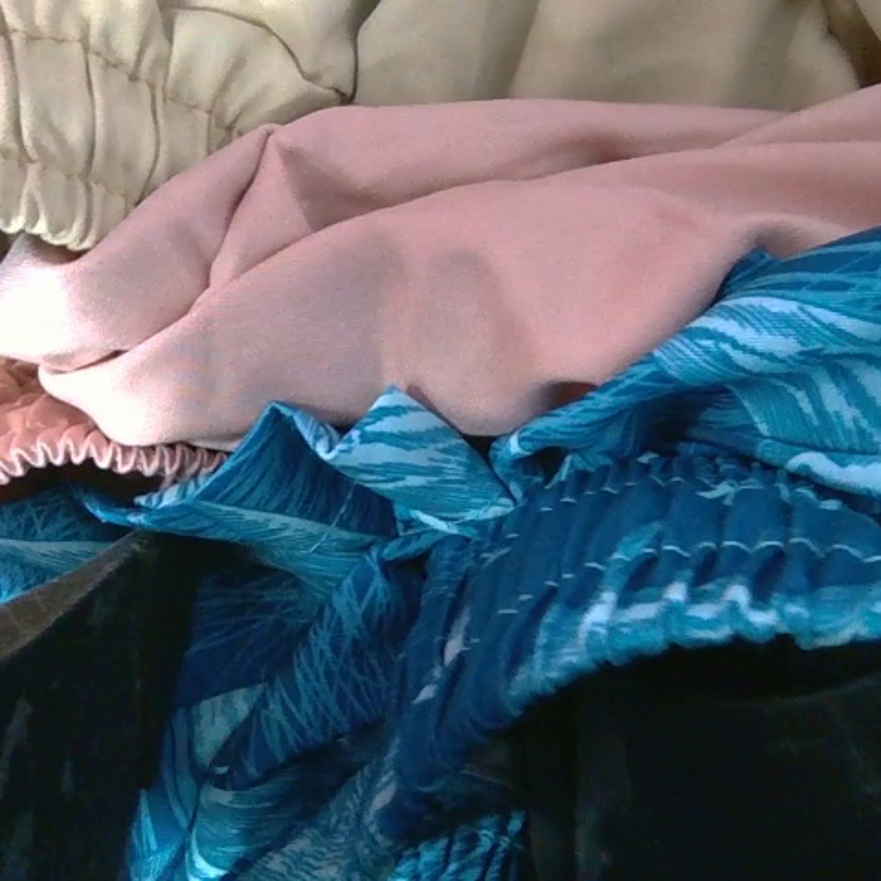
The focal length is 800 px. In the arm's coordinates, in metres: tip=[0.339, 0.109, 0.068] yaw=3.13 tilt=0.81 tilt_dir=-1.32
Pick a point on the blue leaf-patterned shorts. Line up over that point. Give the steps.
Blue leaf-patterned shorts: pixel (724, 533)
Going straight down, the gripper lands at: (345, 536)
Gap right in the picture: about 0.057 m
Gap up in the picture: about 0.016 m
Picture right, in the arm's axes = (cos(yaw), sin(yaw)) = (cos(3.13), sin(3.13)) = (-1.000, 0.012)
Picture up, in the arm's axes = (-sin(yaw), cos(yaw)) = (-0.012, -1.000)
Move = gap right * picture right + gap up * picture up = 0.057 * (-1.000, 0.012) + 0.016 * (-0.012, -1.000) = (-0.057, -0.015) m
New position = tip + move = (0.339, 0.109) + (-0.057, -0.015) = (0.282, 0.094) m
Distance to move = sqrt((-0.057)^2 + (-0.015)^2) = 0.059 m
Lined up before moving (within 0.02 m)? 0.059 >= 0.02, so no
